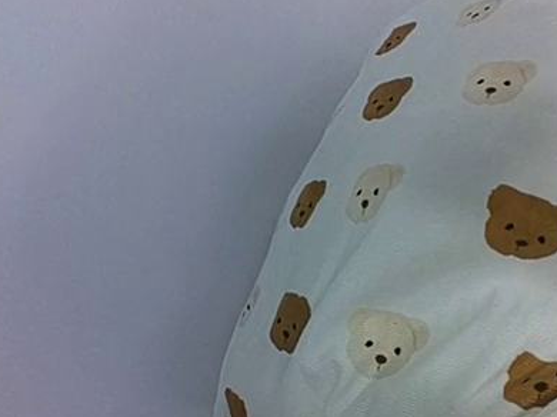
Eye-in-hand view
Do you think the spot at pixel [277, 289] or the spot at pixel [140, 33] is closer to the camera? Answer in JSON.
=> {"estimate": "spot at pixel [277, 289]"}
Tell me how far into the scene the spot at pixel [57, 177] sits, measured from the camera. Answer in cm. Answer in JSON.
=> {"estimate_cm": 47.3}
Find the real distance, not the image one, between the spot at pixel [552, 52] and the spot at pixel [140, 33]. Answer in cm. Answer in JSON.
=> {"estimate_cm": 41.9}
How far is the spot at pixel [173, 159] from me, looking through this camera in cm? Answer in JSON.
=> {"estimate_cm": 52.4}
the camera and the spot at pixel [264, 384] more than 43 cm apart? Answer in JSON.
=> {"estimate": false}
